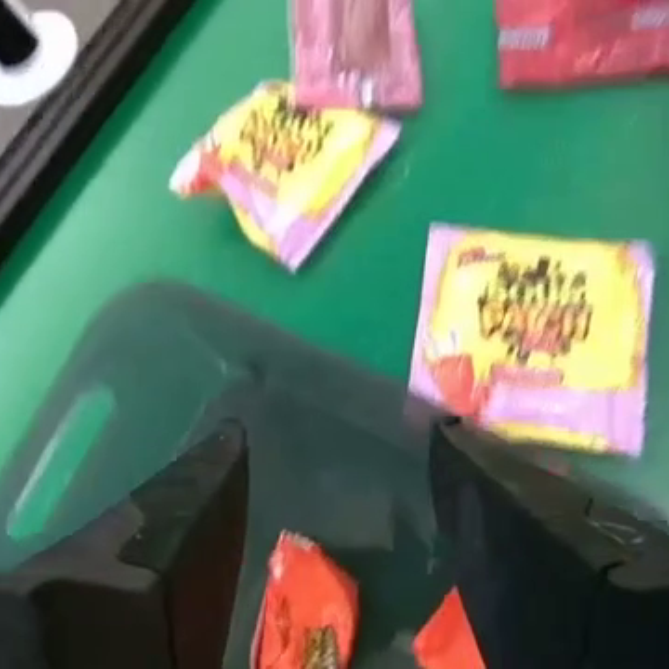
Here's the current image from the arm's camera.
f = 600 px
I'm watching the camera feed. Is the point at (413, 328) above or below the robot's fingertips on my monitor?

above

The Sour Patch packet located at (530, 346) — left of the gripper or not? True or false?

false

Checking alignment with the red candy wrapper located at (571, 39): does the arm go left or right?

right

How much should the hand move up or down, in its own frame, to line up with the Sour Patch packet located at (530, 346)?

down: 22 mm

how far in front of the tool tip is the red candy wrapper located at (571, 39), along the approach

191 mm

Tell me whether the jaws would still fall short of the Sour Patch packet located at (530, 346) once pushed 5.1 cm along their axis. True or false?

true

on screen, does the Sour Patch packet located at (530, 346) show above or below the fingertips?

above

